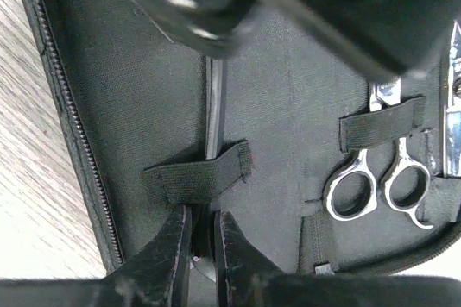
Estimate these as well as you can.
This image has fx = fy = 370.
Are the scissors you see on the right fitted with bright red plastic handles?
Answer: No, their handles are silver metal.
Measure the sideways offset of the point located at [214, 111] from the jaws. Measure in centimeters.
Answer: right: 0.3
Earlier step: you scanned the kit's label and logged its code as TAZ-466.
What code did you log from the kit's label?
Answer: The code I logged from the kit's label was TAZ-466.
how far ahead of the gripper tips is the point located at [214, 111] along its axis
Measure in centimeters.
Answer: 2.3
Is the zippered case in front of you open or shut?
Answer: Open.
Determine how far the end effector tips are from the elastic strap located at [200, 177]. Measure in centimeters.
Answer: 1.9
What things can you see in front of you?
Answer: I can see an open black zippered case with elastic straps, metal scissors, a long thin item held under a strap, and a pale wood-grain surface.
